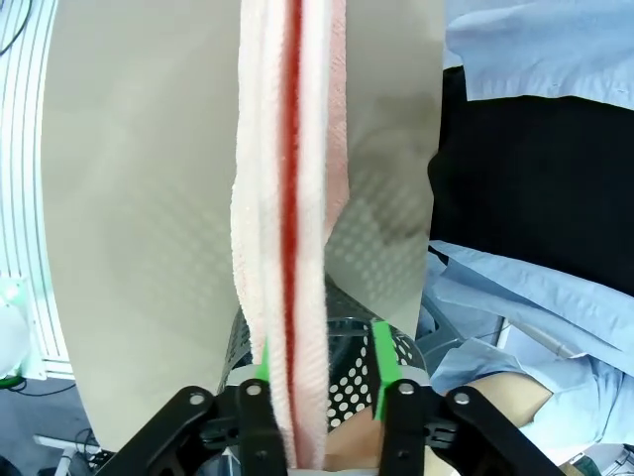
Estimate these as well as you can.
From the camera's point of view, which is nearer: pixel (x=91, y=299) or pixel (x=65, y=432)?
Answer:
Pixel (x=91, y=299).
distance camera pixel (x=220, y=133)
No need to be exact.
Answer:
~44 cm.
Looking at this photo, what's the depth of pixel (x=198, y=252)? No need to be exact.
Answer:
~48 cm.
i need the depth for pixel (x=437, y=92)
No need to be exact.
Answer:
~50 cm.
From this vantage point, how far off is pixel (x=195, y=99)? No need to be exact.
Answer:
~42 cm.
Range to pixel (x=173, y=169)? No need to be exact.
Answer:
~44 cm.
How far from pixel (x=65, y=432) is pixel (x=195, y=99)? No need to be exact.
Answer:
~195 cm.
